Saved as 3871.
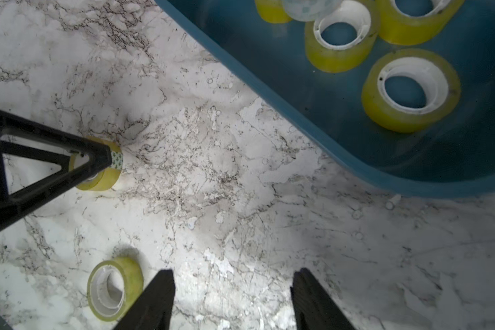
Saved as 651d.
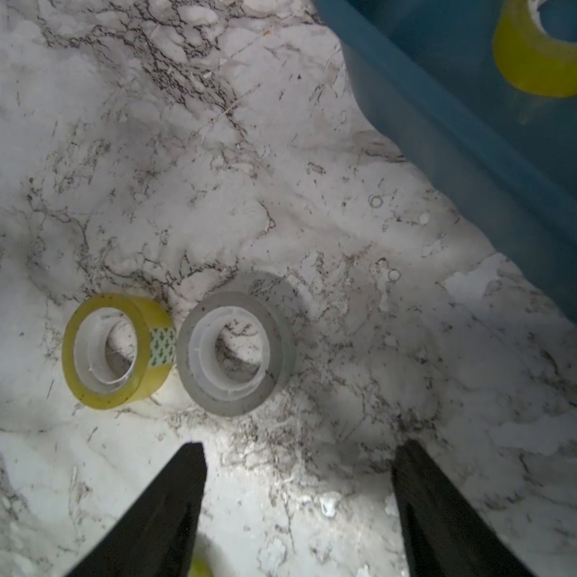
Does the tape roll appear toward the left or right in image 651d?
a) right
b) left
b

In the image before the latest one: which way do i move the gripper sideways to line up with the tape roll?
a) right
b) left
a

